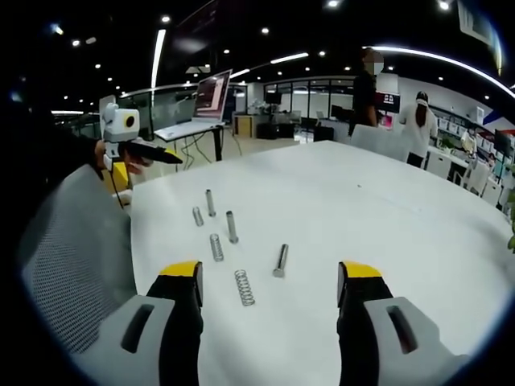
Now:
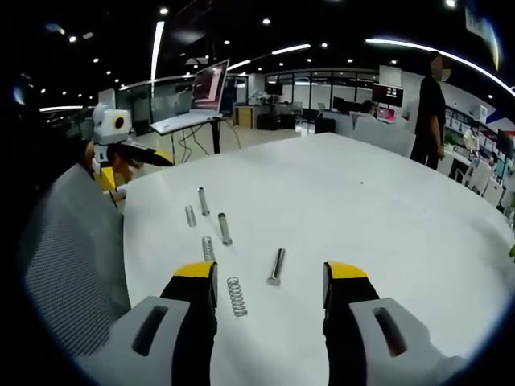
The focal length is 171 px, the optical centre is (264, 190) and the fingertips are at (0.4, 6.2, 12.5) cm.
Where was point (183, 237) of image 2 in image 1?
[191, 236]
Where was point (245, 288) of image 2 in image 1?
[251, 280]
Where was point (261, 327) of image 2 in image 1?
[267, 316]
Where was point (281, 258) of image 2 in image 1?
[285, 253]
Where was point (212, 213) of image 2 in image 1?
[218, 214]
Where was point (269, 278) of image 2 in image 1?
[275, 270]
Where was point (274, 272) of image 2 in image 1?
[279, 265]
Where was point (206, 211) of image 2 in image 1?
[212, 213]
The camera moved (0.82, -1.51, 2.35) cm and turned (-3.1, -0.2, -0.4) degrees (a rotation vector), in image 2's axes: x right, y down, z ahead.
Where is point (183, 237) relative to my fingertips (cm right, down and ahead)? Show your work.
In image 1: (191, 236)
Lens distortion: too large to triangulate
Depth ≈ 27.2 cm
Right of the camera ≈ -14.5 cm
Down from the camera ≈ 8.4 cm
From the fingertips = (right, down, depth) − fingertips = (-14.5, 8.4, 27.2) − (0.4, 6.2, 12.5) = (-14.9, 2.2, 14.7) cm
Between the fingers? no
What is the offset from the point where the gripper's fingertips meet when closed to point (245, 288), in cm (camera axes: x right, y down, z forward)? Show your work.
In image 1: (251, 280)
Lens distortion: too large to triangulate
Depth ≈ 19.5 cm
Right of the camera ≈ -2.5 cm
Down from the camera ≈ 12.7 cm
From the fingertips = (right, down, depth) − fingertips = (-2.5, 12.7, 19.5) − (0.4, 6.2, 12.5) = (-2.9, 6.5, 7.0) cm
Between the fingers? no
